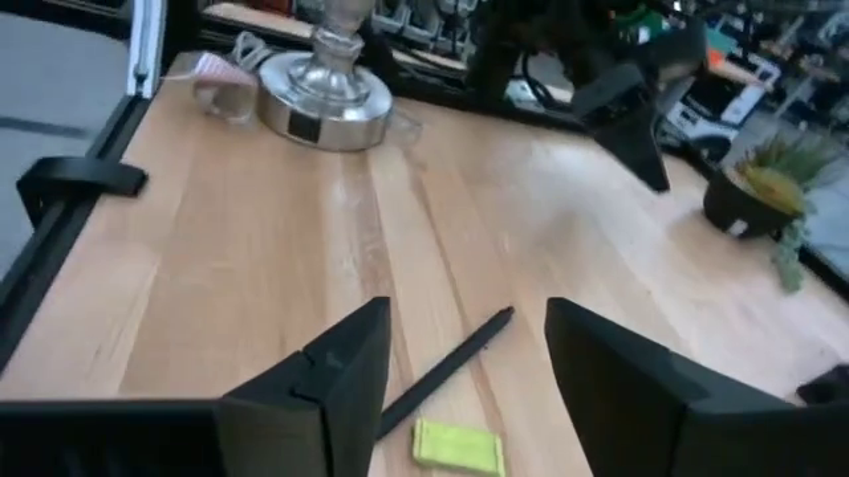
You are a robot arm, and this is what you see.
Q: State the distance between the gripper fingertips and the pen at 445,371.
a) 31.1 cm
b) 15.2 cm
c) 44.5 cm
d) 21.8 cm
A: b
